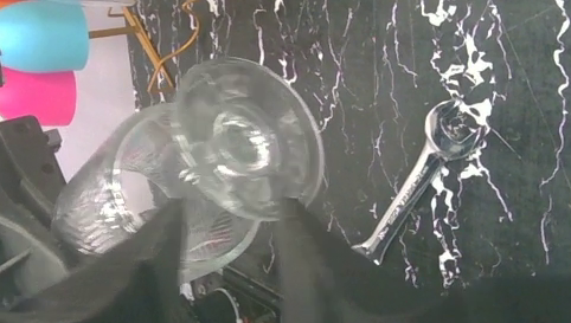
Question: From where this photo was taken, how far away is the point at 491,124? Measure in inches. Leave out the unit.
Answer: 16.2

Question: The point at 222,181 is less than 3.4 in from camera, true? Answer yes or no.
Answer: No.

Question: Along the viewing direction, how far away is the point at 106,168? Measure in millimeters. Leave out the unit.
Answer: 187

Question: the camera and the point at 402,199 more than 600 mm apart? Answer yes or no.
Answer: No.

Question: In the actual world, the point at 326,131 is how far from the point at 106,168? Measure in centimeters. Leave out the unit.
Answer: 37.5

